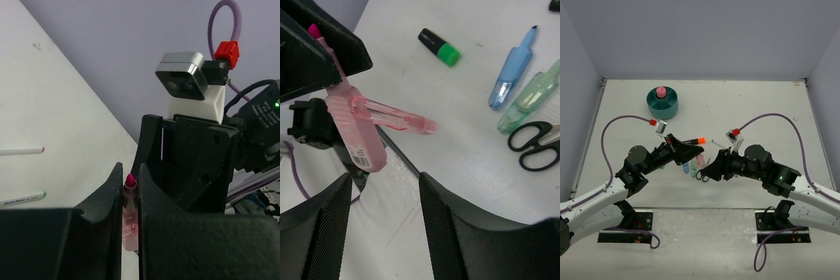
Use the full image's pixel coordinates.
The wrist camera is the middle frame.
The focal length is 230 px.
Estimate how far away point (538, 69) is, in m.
0.283
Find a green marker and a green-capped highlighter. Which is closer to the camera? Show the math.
Green marker: at (532, 93), depth ≈ 27.3 cm
Green-capped highlighter: at (438, 46), depth ≈ 38.0 cm
Depths: 27.3 < 38.0
Answer: green marker
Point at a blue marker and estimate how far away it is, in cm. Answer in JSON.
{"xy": [515, 78], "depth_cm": 29.1}
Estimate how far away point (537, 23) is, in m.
0.292
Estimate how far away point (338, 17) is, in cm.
63.0
